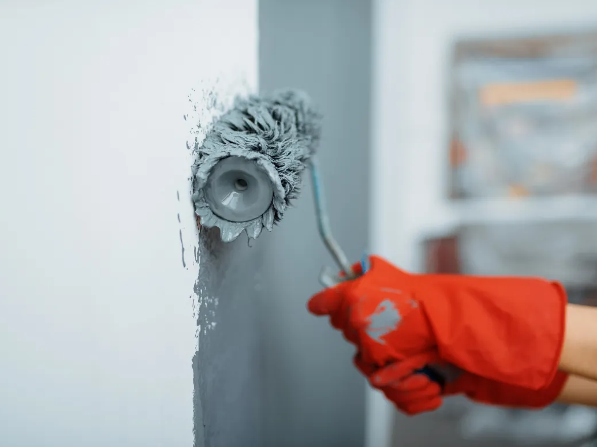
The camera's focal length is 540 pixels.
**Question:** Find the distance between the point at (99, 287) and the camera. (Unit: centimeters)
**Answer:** 41 centimeters

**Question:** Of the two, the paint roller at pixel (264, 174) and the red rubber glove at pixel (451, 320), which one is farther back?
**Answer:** the red rubber glove

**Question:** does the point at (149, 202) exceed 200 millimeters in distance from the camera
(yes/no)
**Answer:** yes

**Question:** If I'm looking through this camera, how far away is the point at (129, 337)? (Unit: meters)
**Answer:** 0.42 meters

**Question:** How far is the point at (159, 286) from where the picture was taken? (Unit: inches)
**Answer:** 17 inches

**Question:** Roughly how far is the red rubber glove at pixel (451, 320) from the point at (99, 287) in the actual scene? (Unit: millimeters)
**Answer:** 352 millimeters

